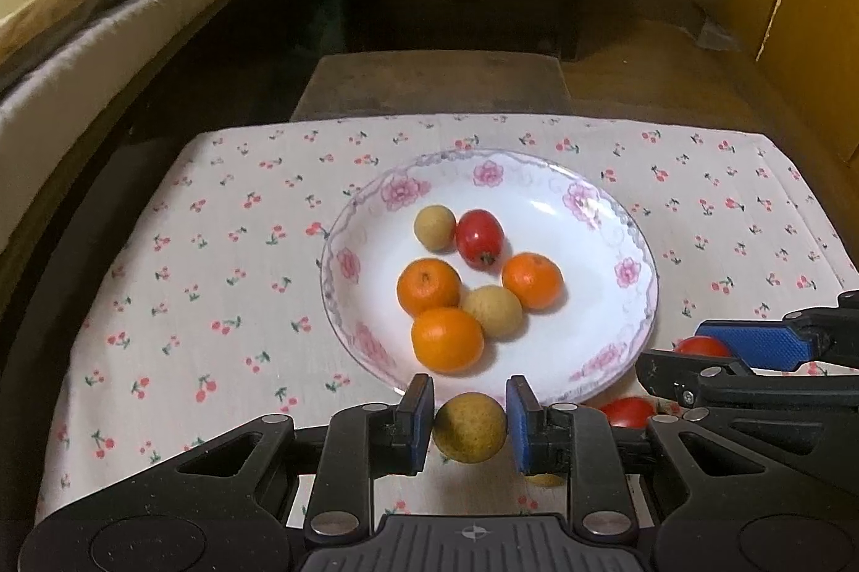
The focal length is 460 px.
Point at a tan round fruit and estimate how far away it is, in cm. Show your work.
Location: (497, 310)
Edges: (476, 288), (515, 332)
Size in pixels = √((515 - 476)² + (332 - 288)²) = 59 px
Actual size ≈ 3.0 cm
Depth = focal length × actual size / size in pixels = 460 × 3.0 / 59 = 23.4 cm
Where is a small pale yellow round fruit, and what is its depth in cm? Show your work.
Location: (469, 424)
Edges: (469, 392), (469, 463)
Size in pixels = 463 - 392 = 71 px
Actual size ≈ 2.4 cm
Depth = focal length × actual size / size in pixels = 460 × 2.4 / 71 = 15.5 cm
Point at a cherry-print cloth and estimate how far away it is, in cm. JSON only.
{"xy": [205, 332], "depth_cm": 24.3}
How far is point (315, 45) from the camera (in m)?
0.781
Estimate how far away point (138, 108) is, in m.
0.298
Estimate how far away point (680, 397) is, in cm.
15.0
